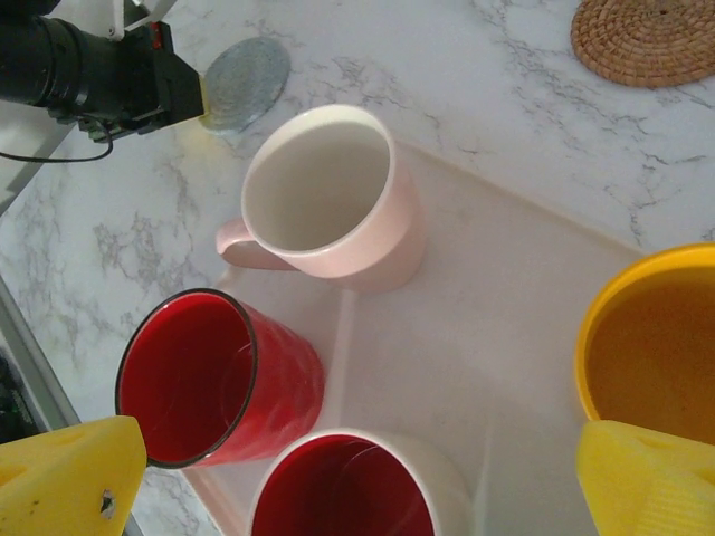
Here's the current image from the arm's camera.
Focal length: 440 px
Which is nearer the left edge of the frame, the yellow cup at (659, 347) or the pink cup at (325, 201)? The pink cup
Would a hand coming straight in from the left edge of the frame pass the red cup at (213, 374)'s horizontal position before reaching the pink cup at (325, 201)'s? Yes
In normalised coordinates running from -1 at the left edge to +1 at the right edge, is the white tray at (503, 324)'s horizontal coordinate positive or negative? Positive
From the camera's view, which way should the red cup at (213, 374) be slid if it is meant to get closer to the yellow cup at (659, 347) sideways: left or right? Right
